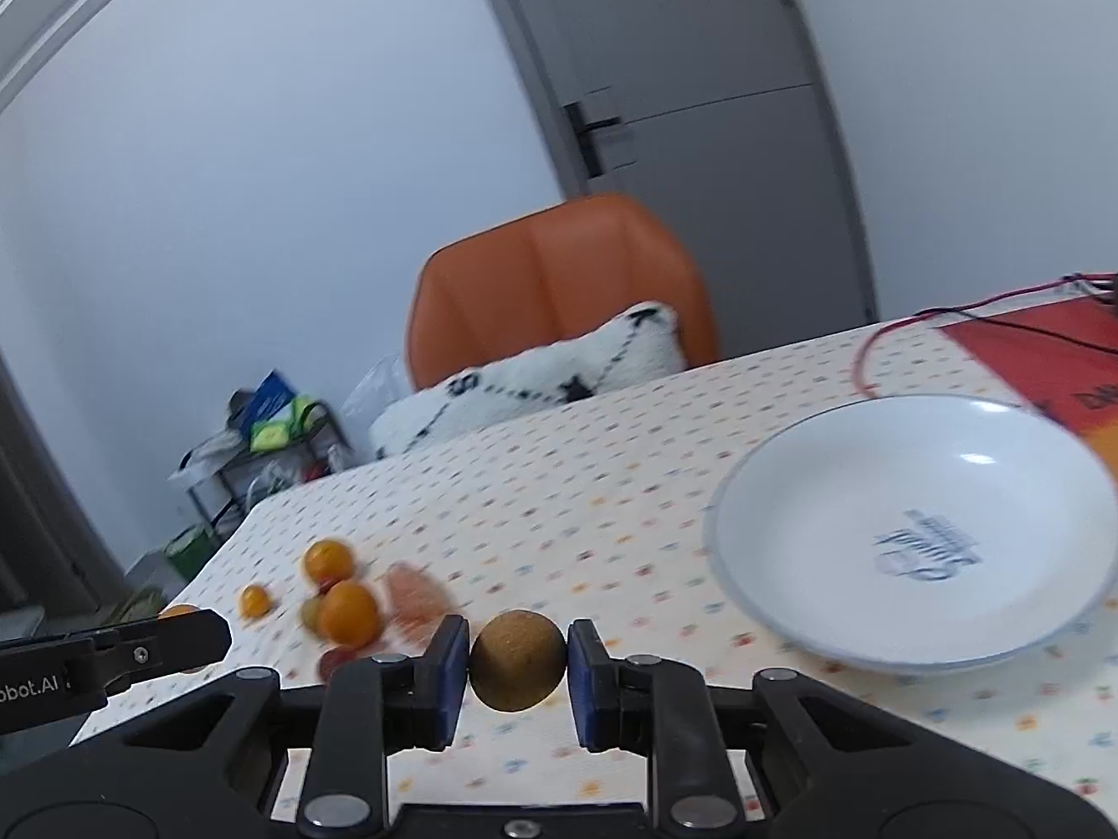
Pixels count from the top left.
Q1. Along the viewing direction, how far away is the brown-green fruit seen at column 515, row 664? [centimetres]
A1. 12.2

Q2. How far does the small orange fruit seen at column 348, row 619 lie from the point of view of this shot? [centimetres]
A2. 35.1

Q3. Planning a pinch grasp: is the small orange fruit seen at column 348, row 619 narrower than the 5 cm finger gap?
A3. Yes

